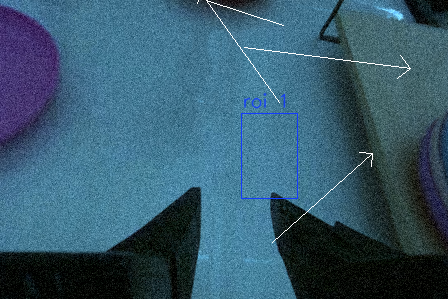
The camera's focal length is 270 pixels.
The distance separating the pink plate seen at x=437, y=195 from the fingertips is 8.1 inches.
